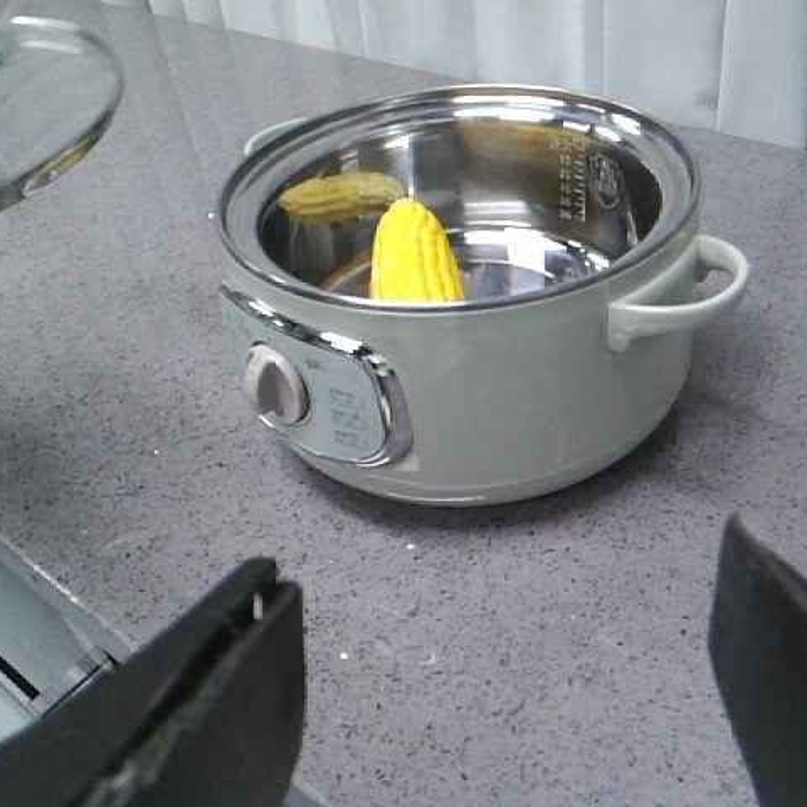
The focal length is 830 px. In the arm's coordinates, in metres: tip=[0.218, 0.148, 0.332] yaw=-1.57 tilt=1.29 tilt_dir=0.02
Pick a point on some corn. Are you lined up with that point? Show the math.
Corn: pixel (414, 261)
Where the gripper would land if it went straight down: below the image
Error right in the image ≈ -0.052 m
Error up in the image ≈ 0.312 m
Image right, in the arm's axes = (cos(yaw), sin(yaw)) = (cos(-1.57), sin(-1.57)) = (0.001, -1.000)
Image up, in the arm's axes = (-sin(yaw), cos(yaw)) = (1.000, 0.001)
Move = error right × image right + error up × image up = -0.052 × (0.001, -1.000) + 0.312 × (1.000, 0.001) = (0.312, 0.052) m
Goal = tip + move = (0.218, 0.148) + (0.312, 0.052) = (0.530, 0.200) m
Length of the move = √(0.312² + 0.052²) = 0.316 m
Lined up (within 0.02 m)? 0.316 ≥ 0.02, so no
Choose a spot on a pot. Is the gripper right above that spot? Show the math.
Pot: pixel (508, 394)
Where the gripper would land if it went straight down: below the image
Error right in the image ≈ -0.006 m
Error up in the image ≈ 0.206 m
Image right, in the arm's axes = (cos(yaw), sin(yaw)) = (cos(-1.57), sin(-1.57)) = (0.001, -1.000)
Image up, in the arm's axes = (-sin(yaw), cos(yaw)) = (1.000, 0.001)
Move = error right × image right + error up × image up = -0.006 × (0.001, -1.000) + 0.206 × (1.000, 0.001) = (0.206, 0.006) m
Goal = tip + move = (0.218, 0.148) + (0.206, 0.006) = (0.424, 0.154) m
Length of the move = √(0.206² + 0.006²) = 0.206 m
Lined up (within 0.02 m)? 0.206 ≥ 0.02, so no
